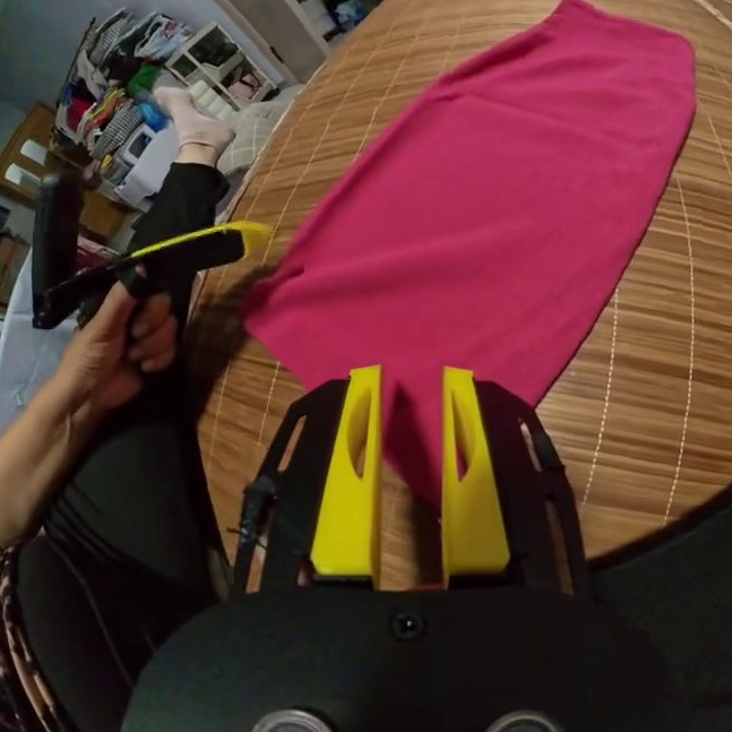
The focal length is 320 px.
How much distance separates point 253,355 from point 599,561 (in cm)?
38.1

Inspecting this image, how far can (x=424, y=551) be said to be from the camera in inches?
8.75

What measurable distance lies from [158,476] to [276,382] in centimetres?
19.2

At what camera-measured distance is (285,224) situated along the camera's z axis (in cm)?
38.1

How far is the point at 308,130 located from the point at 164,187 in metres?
0.38

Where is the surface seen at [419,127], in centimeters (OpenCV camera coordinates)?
(5.1, -27.9, 30.7)

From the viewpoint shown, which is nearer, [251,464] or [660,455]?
[660,455]

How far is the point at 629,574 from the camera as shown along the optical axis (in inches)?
5.51

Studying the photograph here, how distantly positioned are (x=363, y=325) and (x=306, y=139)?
0.36 m

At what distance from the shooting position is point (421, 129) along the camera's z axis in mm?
305

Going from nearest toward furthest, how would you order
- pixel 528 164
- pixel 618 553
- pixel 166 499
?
pixel 618 553, pixel 528 164, pixel 166 499

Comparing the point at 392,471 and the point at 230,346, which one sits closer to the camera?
the point at 392,471

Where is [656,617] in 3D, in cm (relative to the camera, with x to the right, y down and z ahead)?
(20.8, 18.7, 11.7)

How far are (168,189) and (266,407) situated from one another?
0.60 meters

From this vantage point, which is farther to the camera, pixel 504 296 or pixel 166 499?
pixel 166 499

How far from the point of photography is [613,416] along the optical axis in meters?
0.18

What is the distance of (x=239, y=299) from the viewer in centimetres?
38.9

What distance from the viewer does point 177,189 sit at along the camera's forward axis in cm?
56.8

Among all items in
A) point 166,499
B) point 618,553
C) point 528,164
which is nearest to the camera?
point 618,553

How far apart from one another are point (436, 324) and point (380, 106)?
36.6 centimetres

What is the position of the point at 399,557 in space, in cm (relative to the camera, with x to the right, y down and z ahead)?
(2.4, 15.8, 23.1)

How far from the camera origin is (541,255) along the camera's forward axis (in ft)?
0.71

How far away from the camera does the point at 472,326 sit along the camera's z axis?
0.23 metres
